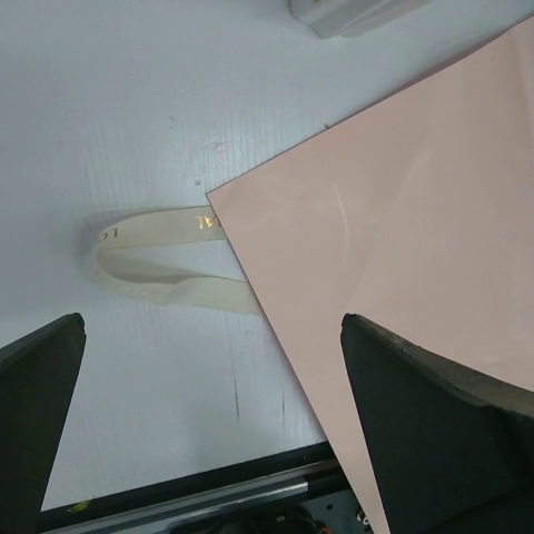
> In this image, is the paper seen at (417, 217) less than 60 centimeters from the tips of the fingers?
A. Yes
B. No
A.
